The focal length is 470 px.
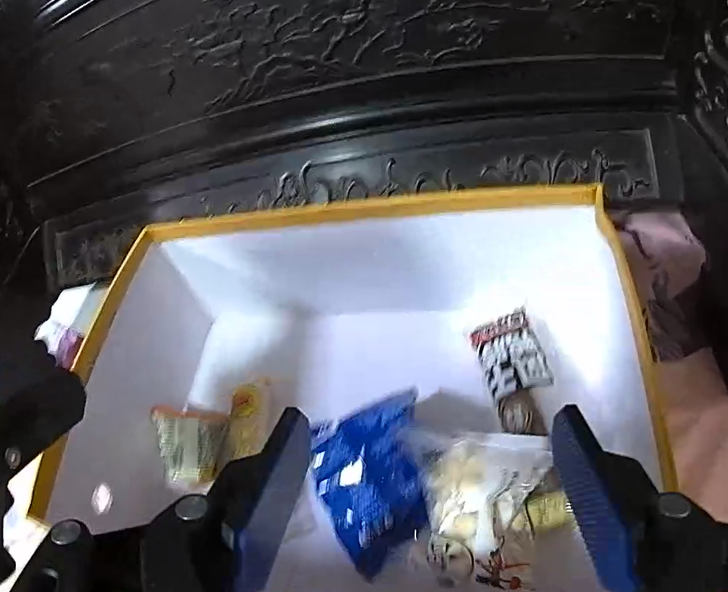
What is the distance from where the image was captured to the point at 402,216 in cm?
27.7

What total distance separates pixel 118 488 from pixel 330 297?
21.4cm

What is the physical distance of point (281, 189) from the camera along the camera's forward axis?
0.36 metres

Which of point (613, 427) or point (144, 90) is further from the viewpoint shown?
point (144, 90)

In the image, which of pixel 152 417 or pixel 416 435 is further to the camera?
pixel 152 417

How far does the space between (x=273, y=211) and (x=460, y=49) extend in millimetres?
167

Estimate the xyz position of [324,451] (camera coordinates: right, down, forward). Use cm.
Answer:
(-2.6, 9.5, 27.5)

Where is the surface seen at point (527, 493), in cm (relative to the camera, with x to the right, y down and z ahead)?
(7.9, 10.0, 20.8)

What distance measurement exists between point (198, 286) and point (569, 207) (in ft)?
0.95

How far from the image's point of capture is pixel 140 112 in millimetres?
331

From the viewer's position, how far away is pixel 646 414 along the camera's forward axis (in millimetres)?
165

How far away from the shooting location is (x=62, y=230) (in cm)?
41.7

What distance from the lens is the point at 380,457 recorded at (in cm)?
25.1

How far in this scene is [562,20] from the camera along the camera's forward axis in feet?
0.83

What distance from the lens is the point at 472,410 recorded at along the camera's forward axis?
0.29m

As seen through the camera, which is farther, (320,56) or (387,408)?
(320,56)

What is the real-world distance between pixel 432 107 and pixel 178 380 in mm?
290

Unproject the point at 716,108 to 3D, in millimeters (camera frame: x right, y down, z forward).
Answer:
(232, -130, 227)

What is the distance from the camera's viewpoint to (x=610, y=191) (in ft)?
1.01

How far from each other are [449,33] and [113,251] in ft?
1.16
